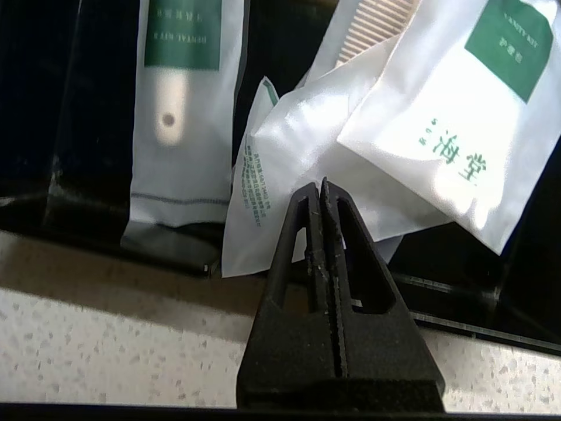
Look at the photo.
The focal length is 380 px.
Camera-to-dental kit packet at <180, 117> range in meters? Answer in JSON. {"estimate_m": 0.143}
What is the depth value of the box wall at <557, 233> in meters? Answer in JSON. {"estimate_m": 0.139}
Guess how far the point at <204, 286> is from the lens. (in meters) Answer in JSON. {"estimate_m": 0.170}
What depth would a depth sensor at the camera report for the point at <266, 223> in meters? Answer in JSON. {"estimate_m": 0.137}
